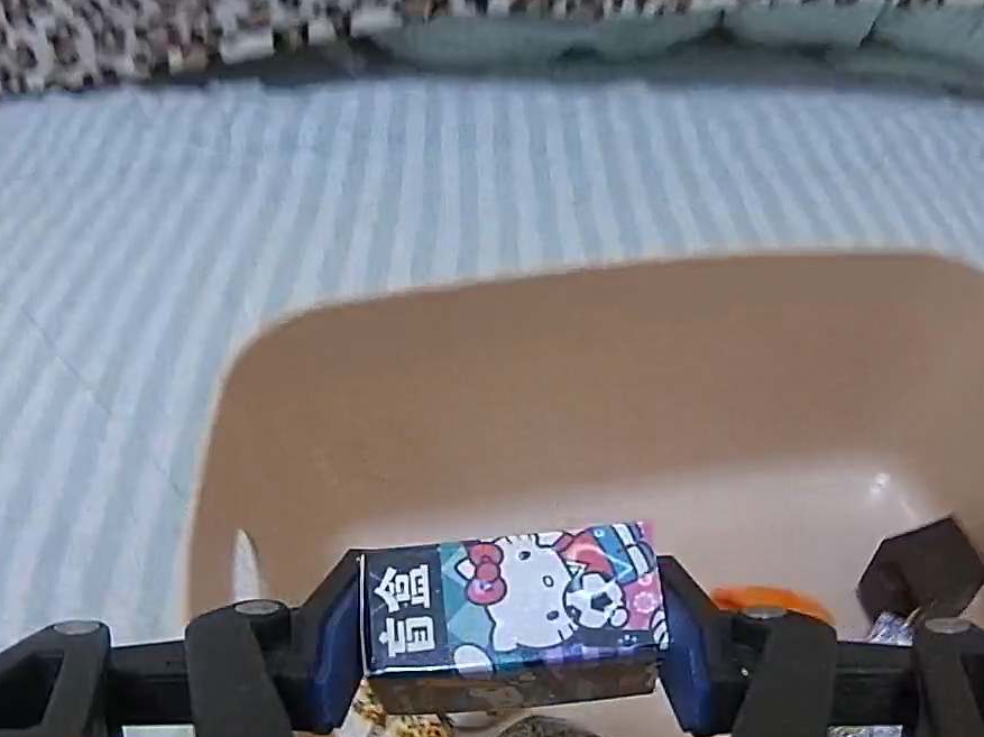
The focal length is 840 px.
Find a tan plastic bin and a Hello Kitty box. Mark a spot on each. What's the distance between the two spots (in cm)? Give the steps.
Tan plastic bin: pixel (783, 415), depth ≈ 33.3 cm
Hello Kitty box: pixel (546, 618), depth ≈ 11.9 cm
Gap across the image ≈ 10.7 cm
Depth gap = 33.3 - 11.9 = 21.4 cm
Straight-line distance = √(gap across the image² + depth gap²) = √(10.7² + 21.4²) = 23.9 cm
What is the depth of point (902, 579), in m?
0.28
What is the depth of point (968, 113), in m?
0.64
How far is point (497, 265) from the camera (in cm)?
45.6
